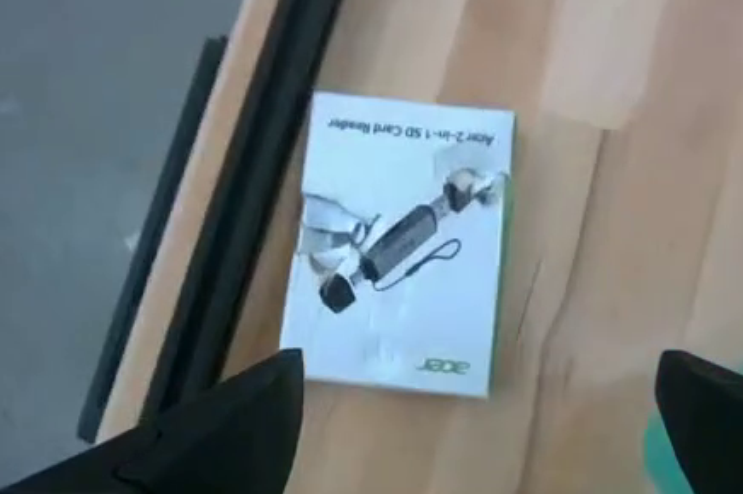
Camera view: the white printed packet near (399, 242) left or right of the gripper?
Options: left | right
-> left
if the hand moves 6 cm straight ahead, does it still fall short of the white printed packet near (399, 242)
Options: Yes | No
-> Yes
